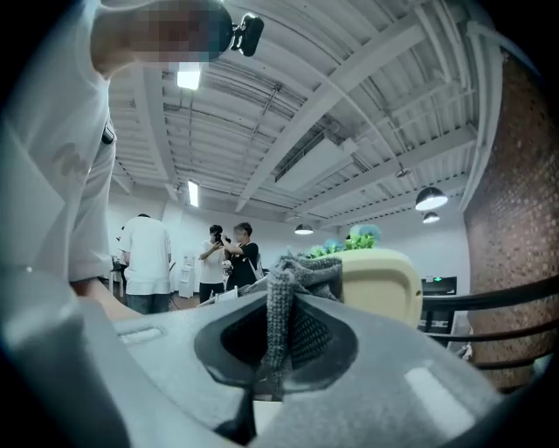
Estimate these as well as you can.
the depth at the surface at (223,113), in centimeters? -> 140.9 centimeters
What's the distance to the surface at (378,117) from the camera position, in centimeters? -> 116.3 centimeters
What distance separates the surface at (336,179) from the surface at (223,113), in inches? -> 103.7 inches
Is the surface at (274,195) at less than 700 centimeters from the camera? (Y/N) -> Y
